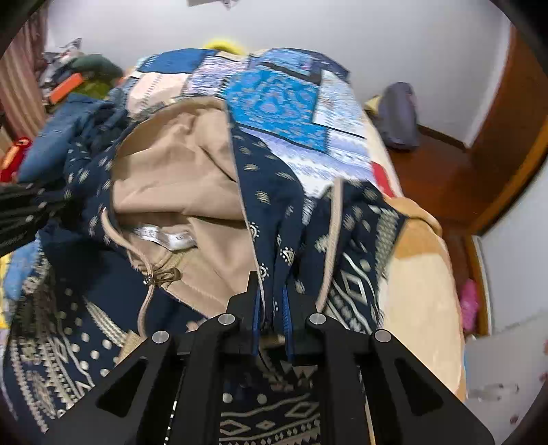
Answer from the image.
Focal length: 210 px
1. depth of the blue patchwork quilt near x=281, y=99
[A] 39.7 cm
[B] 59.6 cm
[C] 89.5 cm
A
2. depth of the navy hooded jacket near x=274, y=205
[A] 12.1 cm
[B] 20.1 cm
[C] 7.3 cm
A
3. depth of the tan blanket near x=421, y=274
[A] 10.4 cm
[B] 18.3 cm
B
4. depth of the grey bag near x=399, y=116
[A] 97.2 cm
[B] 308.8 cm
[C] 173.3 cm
A
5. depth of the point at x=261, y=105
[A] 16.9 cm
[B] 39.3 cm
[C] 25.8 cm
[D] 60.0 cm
B
